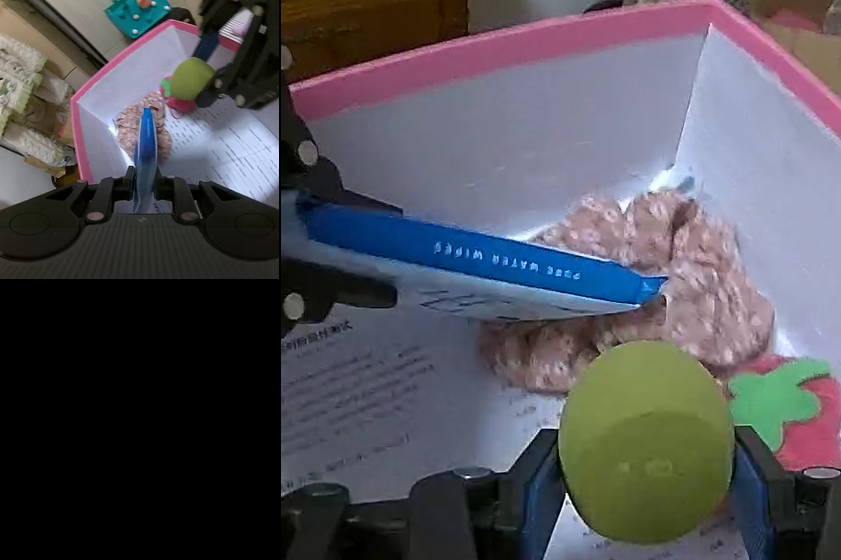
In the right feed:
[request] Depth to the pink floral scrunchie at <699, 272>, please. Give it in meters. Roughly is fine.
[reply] ~0.25 meters
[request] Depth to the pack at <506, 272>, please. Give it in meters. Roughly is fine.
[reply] ~0.19 meters
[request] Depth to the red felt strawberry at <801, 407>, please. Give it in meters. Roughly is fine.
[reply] ~0.23 meters
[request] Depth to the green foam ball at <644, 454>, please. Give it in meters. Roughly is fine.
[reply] ~0.13 meters
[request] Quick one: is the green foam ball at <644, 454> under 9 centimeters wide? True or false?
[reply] true
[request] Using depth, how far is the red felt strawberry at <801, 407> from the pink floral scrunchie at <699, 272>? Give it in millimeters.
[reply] ~62 millimeters
